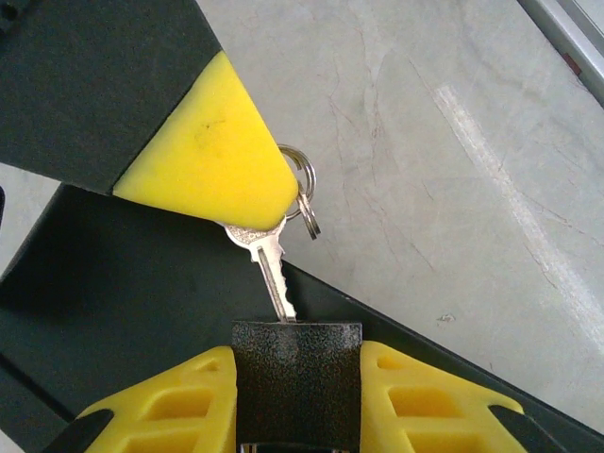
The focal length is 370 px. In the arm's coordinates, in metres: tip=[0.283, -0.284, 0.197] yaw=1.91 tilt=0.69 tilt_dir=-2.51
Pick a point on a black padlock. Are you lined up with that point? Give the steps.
Black padlock: at (297, 377)
Spot straight below the gripper: (299, 367)
Error right in the picture ≈ 0.002 m
Error up in the picture ≈ -0.001 m
Picture right, in the arm's axes = (cos(yaw), sin(yaw)) = (cos(1.91), sin(1.91)) = (-0.333, 0.943)
Picture up, in the arm's axes = (-sin(yaw), cos(yaw)) = (-0.943, -0.333)
Move = error right × picture right + error up × picture up = 0.002 × (-0.333, 0.943) + (-0.001) × (-0.943, -0.333) = (0.000, 0.002) m
Goal = tip + move = (0.283, -0.284) + (0.000, 0.002) = (0.283, -0.282) m
Distance to move = √(0.000² + 0.002²) = 0.002 m
Lined up (within 0.02 m)? 0.002 < 0.02, so yes
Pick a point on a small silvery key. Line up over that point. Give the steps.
Small silvery key: at (272, 269)
Spot straight below the gripper: (299, 367)
Error right in the picture ≈ -0.007 m
Error up in the picture ≈ 0.025 m
Picture right, in the arm's axes = (cos(yaw), sin(yaw)) = (cos(1.91), sin(1.91)) = (-0.333, 0.943)
Picture up, in the arm's axes = (-sin(yaw), cos(yaw)) = (-0.943, -0.333)
Move = error right × picture right + error up × picture up = -0.007 × (-0.333, 0.943) + 0.025 × (-0.943, -0.333) = (-0.021, -0.015) m
Goal = tip + move = (0.283, -0.284) + (-0.021, -0.015) = (0.262, -0.299) m
Distance to move = √((-0.021)² + (-0.015)²) = 0.026 m
Lined up before moving (within 0.02 m)? 0.026 ≥ 0.02, so no
